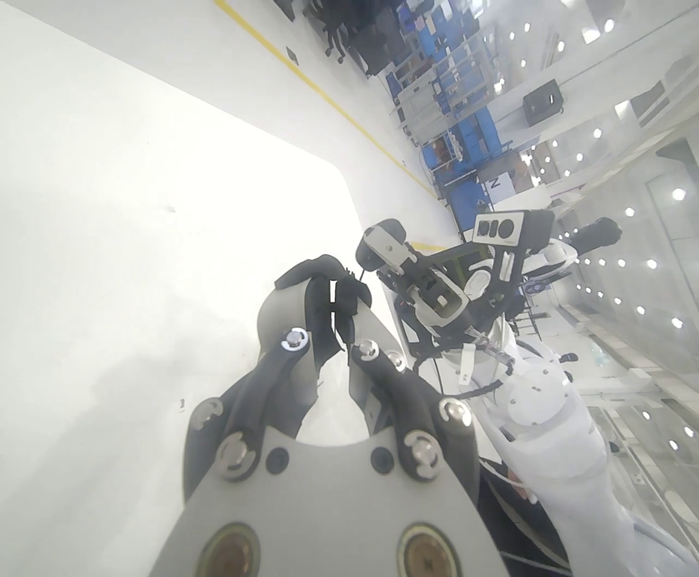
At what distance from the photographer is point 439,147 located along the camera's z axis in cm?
558.9

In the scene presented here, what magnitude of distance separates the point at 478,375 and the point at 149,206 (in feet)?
1.338

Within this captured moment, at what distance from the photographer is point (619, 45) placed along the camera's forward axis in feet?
14.715

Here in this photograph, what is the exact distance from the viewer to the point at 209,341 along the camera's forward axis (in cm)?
26.8

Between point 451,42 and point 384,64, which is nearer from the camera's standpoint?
point 384,64

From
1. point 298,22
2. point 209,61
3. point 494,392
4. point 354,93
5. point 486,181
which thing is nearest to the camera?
point 494,392

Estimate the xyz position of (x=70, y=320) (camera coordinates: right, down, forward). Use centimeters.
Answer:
(-20.8, 2.6, 19.1)

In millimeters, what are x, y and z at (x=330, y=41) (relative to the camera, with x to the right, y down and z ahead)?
(-61, -2767, 2748)

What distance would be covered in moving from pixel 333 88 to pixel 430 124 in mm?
3296

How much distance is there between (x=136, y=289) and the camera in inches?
9.08

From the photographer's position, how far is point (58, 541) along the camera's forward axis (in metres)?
0.156

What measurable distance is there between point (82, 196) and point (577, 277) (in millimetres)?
9021

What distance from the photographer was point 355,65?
11.367ft

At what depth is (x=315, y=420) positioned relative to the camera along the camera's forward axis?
1.133ft

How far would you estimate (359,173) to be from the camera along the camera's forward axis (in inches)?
98.04

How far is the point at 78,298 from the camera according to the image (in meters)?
0.198

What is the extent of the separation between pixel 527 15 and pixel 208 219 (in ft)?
25.980

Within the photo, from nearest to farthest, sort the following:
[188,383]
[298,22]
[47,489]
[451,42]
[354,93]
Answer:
[47,489]
[188,383]
[298,22]
[354,93]
[451,42]

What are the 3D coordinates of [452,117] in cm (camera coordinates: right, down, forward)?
(236.4, -342.2, 492.2)

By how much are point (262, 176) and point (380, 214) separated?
235.4 cm

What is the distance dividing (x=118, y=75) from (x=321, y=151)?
6.306ft

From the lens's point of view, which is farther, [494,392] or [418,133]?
[418,133]

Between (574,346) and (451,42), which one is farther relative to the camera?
(574,346)
